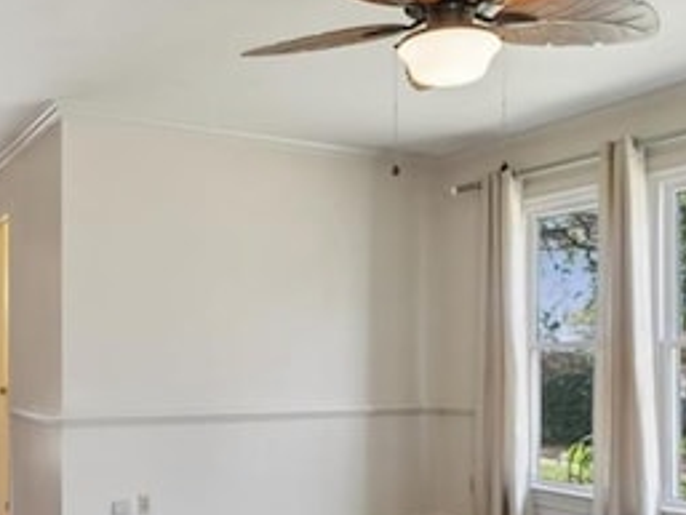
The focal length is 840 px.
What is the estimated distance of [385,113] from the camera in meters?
4.92

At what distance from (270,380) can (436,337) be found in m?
1.39

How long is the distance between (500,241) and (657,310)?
3.46ft

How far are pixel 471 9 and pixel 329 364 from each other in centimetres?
310

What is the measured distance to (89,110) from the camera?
450 centimetres

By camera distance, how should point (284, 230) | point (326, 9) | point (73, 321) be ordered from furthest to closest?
point (284, 230)
point (73, 321)
point (326, 9)

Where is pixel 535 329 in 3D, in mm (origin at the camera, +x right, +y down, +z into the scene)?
(1161, 473, 5478)

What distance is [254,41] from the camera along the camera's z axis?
12.2 ft

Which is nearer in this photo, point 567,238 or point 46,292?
point 46,292

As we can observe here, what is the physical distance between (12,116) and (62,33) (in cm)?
128

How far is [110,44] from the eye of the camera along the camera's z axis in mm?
3631

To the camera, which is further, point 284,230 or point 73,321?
point 284,230

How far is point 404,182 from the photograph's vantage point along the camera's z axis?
5.94 meters

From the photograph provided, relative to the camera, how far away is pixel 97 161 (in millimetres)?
4566

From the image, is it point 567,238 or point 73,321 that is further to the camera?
point 567,238

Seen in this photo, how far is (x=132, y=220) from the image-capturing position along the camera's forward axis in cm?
465

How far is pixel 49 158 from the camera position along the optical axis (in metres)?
4.63

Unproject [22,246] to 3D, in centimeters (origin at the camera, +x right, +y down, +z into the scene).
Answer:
(-198, -7, 498)

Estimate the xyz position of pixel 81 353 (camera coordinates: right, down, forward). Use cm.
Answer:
(-143, 52, 439)

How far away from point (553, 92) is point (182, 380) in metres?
2.51

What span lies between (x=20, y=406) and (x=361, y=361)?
2222 millimetres

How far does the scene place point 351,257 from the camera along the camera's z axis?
559cm

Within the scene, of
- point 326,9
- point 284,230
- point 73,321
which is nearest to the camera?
point 326,9
